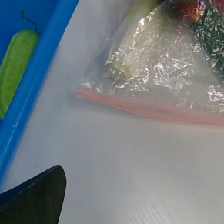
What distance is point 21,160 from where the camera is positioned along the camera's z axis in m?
0.384

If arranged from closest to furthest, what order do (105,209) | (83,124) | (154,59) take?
(105,209)
(83,124)
(154,59)

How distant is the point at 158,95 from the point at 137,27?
9.8 cm

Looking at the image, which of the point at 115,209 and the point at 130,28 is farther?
the point at 130,28

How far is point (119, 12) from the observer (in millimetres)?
473

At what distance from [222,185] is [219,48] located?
0.640ft

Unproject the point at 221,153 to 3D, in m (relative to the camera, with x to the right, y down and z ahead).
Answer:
(0.155, 0.058, 0.407)

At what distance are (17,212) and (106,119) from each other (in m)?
0.312

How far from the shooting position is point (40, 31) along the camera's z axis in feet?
1.369

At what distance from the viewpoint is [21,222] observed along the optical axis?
10.4cm

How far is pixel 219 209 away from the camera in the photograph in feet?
1.242

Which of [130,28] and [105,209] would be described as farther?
[130,28]

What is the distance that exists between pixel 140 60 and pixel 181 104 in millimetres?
85

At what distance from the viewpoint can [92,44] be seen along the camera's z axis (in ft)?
1.478

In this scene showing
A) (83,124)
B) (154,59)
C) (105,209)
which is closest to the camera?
(105,209)

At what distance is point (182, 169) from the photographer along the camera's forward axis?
1.294 feet

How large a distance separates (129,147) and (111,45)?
142mm

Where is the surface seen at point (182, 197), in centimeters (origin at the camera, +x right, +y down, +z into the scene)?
(9.3, 11.3, 38.1)

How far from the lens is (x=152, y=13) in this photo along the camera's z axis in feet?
1.355

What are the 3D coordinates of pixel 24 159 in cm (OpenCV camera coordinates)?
(-10.6, 5.9, 38.5)

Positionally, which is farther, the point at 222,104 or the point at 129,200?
the point at 222,104

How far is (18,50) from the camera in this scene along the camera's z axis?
37.8 cm

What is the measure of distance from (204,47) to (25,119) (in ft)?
0.930
